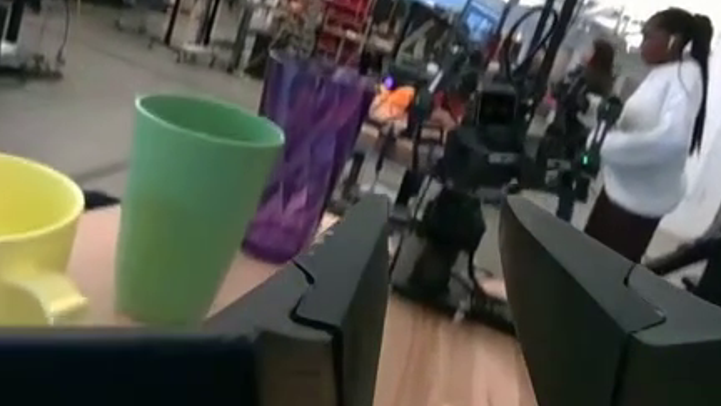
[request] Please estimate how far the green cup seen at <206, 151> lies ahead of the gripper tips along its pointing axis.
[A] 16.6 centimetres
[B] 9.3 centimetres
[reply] [A]
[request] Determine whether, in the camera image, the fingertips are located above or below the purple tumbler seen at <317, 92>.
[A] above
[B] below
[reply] [B]
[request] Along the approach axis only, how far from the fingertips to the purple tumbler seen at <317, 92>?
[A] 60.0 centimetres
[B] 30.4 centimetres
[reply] [B]
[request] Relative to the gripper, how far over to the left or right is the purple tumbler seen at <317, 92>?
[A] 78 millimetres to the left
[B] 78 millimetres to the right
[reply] [A]
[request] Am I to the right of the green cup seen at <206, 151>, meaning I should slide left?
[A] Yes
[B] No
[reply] [A]
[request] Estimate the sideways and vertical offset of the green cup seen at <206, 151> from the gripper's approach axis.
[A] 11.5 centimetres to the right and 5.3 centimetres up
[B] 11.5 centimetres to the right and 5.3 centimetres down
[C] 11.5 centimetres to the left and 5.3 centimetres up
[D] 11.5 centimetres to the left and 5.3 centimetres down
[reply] [D]
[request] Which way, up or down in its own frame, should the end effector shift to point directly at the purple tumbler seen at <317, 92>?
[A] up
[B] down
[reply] [B]
